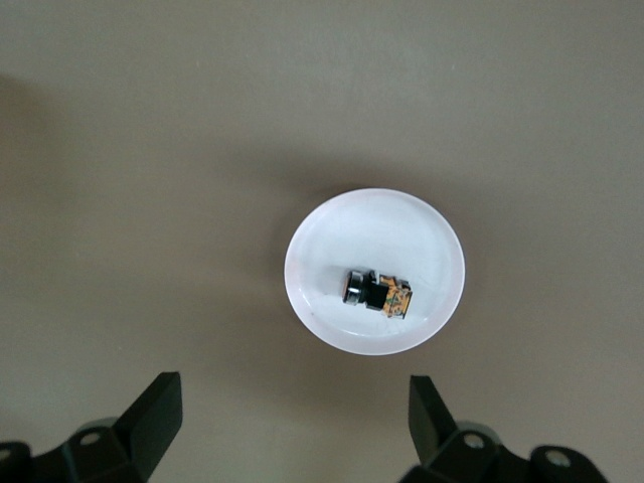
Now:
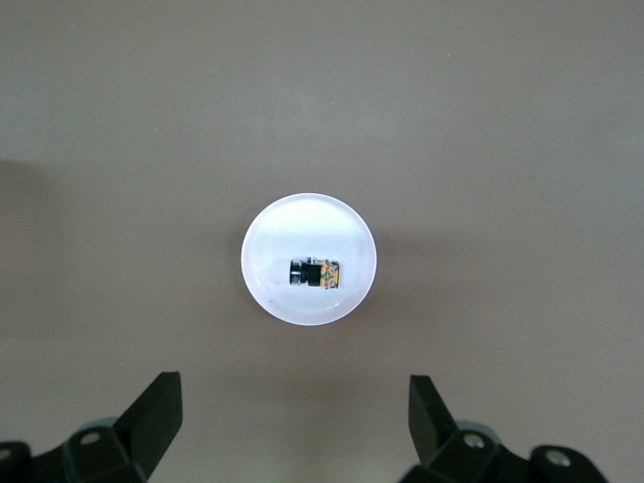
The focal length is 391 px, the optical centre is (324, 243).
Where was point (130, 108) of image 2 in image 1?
[167, 27]
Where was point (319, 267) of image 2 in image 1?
[386, 289]
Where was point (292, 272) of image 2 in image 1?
[350, 288]
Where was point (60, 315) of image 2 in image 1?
[55, 279]
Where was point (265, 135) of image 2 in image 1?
[346, 97]
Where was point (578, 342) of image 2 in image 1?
out of view
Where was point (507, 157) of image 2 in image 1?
out of view
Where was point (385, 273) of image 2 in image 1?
[466, 306]
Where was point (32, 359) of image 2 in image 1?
[19, 322]
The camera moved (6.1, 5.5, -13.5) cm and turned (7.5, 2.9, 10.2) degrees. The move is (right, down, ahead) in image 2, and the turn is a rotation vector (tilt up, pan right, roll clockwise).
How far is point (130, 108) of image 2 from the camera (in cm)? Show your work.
Match in image 1: (167, 27)
Lens distortion: small
Without the rotation = (167, 27) rotated by (-7.5, -2.9, -10.2) degrees = (123, 116)
Shift in y = 116 - 108 = 8 px, too small to triangulate
Estimated depth ≈ 51.7 cm
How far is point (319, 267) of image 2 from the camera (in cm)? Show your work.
Match in image 1: (386, 289)
Lens distortion: small
Without the rotation = (386, 289) rotated by (-7.5, -2.9, -10.2) degrees = (379, 331)
Shift in y = 331 - 267 = 64 px
Pixels from centre = 331 - 243 = 88 px
Depth = (focal length * move down - pixels from centre * move ahead) / shift = (391 * 5.5 - 88 * (-13.5)) / 64 = (2150.5 - (-1188)) / 64 = 3338.5 / 64 = 52.2 cm
